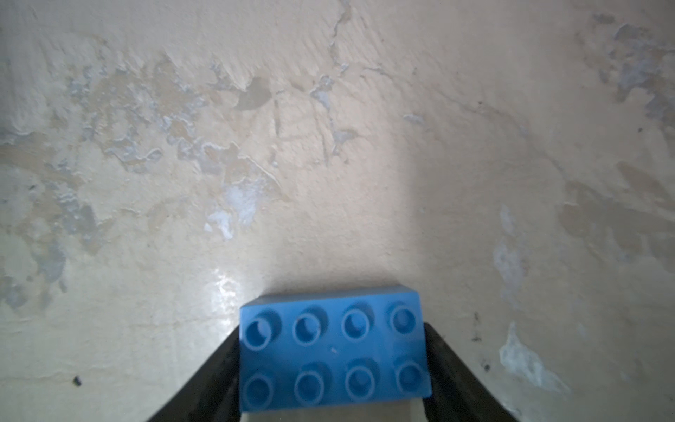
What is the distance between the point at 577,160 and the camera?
0.367 ft

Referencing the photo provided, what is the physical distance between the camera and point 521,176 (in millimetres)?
111

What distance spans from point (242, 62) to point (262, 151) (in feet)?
0.155

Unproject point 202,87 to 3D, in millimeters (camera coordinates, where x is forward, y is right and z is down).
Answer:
(119, -66, -57)

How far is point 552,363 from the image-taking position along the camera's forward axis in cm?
9.7

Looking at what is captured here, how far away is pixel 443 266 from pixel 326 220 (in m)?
0.055

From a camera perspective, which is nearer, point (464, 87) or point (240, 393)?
point (240, 393)

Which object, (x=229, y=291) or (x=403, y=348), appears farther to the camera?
(x=229, y=291)

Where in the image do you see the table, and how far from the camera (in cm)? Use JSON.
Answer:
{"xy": [329, 146], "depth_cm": 11.4}

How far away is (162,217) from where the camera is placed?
108 millimetres

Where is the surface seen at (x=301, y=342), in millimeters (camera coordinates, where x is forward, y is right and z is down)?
(74, -10, 39)

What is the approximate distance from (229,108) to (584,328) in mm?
183

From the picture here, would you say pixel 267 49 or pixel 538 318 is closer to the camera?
pixel 538 318

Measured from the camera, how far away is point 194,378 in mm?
61

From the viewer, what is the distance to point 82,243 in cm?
10.6

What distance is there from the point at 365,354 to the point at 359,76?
0.378 ft

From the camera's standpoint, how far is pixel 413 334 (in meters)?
0.077

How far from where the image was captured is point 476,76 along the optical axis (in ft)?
0.394
